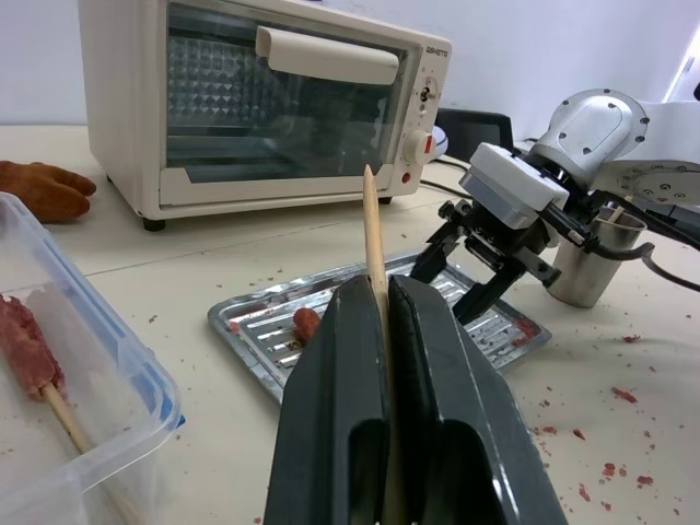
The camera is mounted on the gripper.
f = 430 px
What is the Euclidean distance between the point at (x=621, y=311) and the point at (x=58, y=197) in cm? 51.8 cm.
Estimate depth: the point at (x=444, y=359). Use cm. 6.6 cm.
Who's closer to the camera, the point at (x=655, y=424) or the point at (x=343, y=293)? The point at (x=343, y=293).
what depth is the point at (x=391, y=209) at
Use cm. 53.5 cm.
